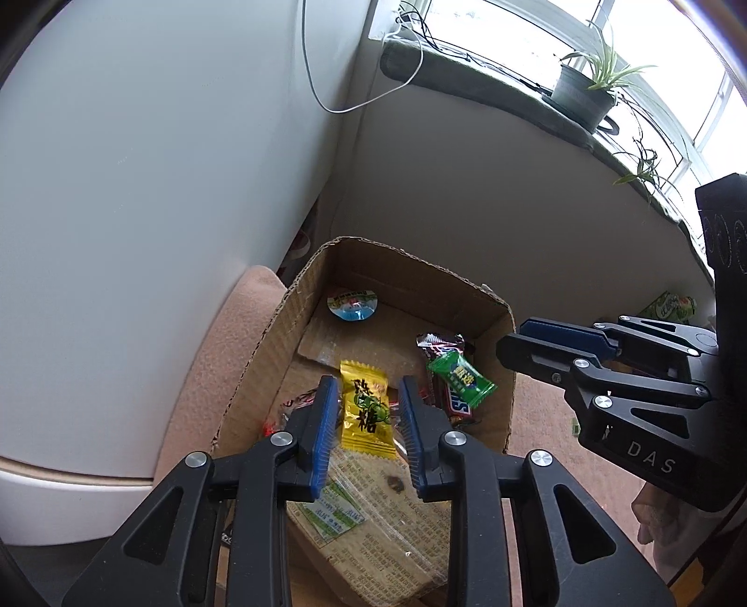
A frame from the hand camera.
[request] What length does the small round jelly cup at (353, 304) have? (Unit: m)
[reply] End to end, the small round jelly cup at (353, 304) spans about 0.040 m.
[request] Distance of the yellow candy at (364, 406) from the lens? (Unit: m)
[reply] Along the camera's viewing axis, the yellow candy at (364, 406) is 0.115 m out.
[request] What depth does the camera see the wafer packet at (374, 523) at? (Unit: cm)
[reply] The camera is separated from the wafer packet at (374, 523) by 12.3 cm.
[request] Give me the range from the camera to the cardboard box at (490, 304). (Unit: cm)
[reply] Relative to the camera, the cardboard box at (490, 304) sits at a depth of 22.9 cm.
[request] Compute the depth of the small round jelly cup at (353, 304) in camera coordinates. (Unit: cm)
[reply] The small round jelly cup at (353, 304) lies at roughly 23.4 cm from the camera.
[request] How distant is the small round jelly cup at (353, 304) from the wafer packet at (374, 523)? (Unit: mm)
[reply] Measured in 3D, the distance from the wafer packet at (374, 523) to the small round jelly cup at (353, 304) is 163 mm.
